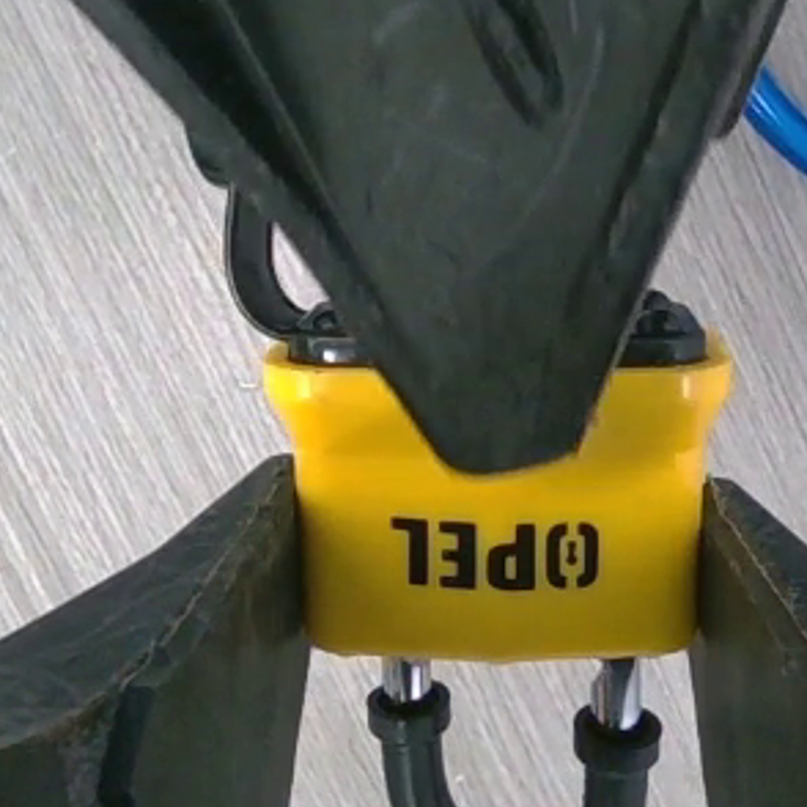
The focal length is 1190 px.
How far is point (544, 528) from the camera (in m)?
0.124
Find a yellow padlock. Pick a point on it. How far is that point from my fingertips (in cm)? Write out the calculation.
Where the fingertips would meet: pixel (503, 492), depth ≈ 14.9 cm
Yellow padlock: pixel (517, 566), depth ≈ 12.5 cm
Forward = object depth − fingertip depth = 12.5 − 14.9 = -2.4 cm
Right of the fingertips ≈ 0.2 cm
Down from the fingertips ≈ 0.5 cm
Distance = √(forward² + right² + down²) = √((-2.4)² + 0.2² + 0.5²) = 2.5 cm
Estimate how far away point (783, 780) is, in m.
0.090
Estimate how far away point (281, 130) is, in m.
0.090
